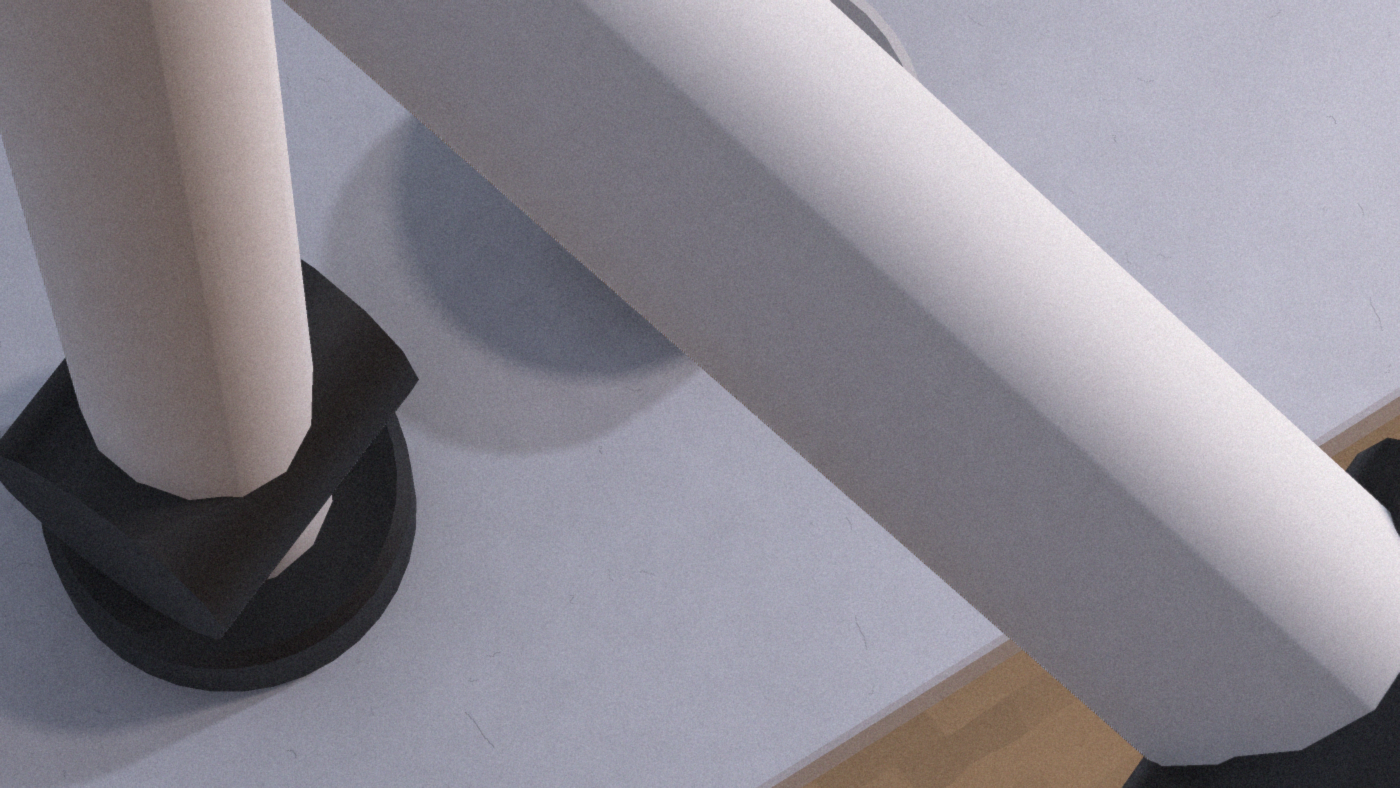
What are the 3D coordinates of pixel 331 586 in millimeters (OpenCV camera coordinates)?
(-107, 56, 1419)

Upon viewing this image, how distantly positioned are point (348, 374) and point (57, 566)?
13.2 cm

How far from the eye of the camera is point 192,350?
3.911 ft

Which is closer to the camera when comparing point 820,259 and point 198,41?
point 820,259

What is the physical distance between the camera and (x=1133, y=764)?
2.101m

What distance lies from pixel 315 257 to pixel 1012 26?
8.88 inches

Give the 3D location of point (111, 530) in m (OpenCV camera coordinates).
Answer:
(-0.159, 0.037, 1.328)

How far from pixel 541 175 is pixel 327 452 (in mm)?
517

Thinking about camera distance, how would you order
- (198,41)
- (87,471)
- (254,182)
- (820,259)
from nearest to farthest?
(820,259) < (198,41) < (254,182) < (87,471)

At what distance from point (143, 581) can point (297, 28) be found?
0.723 feet

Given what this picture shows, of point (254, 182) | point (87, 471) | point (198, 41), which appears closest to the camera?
point (198, 41)

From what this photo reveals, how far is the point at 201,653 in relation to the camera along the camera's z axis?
1413mm

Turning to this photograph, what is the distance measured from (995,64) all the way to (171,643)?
12.28 inches

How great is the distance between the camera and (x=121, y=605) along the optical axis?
4.650ft

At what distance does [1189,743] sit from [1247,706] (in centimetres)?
1.5

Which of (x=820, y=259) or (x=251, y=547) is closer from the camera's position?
(x=820, y=259)

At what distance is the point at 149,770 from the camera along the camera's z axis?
1.438 metres

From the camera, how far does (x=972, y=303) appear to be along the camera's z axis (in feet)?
2.779

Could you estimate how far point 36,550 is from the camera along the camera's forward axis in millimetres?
1459

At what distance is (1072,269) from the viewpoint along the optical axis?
33.87 inches

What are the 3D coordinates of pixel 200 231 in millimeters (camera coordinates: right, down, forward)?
(-113, -37, 1107)

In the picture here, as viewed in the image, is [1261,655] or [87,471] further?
[87,471]

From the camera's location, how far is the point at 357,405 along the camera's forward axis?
1350 millimetres
